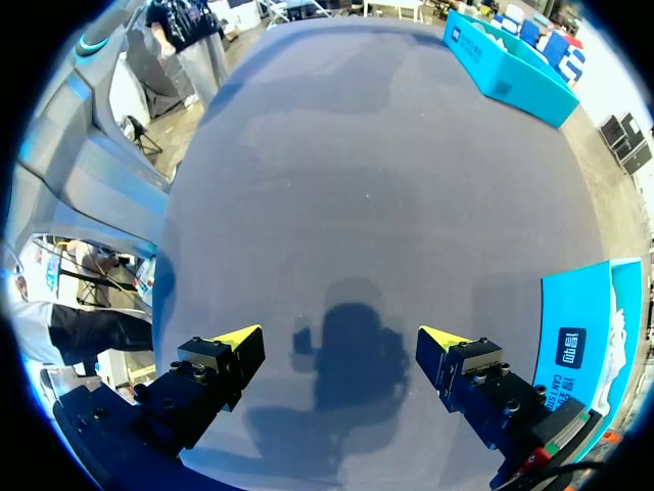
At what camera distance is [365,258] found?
0.832ft

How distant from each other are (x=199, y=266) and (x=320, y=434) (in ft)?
0.948

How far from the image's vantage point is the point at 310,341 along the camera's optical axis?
9.31 inches

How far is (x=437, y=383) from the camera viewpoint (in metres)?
0.082

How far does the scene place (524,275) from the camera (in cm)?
23.0

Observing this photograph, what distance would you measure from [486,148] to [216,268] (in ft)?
1.549

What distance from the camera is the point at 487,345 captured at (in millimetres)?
73

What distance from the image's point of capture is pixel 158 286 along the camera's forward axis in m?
0.264

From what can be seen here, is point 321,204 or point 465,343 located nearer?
point 465,343

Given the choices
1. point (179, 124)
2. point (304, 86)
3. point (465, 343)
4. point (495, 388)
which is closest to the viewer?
point (495, 388)

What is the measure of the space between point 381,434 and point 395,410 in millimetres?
42

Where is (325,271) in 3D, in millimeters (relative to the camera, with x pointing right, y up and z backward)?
(-19, -24, -253)

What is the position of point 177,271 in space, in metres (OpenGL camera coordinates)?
(-0.259, -0.032, -0.267)

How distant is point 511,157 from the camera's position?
0.272m

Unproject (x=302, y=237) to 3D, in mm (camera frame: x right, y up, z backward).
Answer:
(-48, 17, -264)

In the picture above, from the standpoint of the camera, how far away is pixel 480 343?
0.251 ft

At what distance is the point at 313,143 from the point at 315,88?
0.522ft

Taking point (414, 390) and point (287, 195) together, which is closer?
point (414, 390)

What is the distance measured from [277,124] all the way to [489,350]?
39.8 centimetres

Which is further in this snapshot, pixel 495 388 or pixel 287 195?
pixel 287 195

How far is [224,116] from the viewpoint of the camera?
0.336 meters

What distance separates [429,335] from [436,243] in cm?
17.6

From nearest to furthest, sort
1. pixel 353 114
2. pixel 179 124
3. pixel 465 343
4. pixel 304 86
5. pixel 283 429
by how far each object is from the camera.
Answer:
pixel 465 343 → pixel 283 429 → pixel 353 114 → pixel 304 86 → pixel 179 124
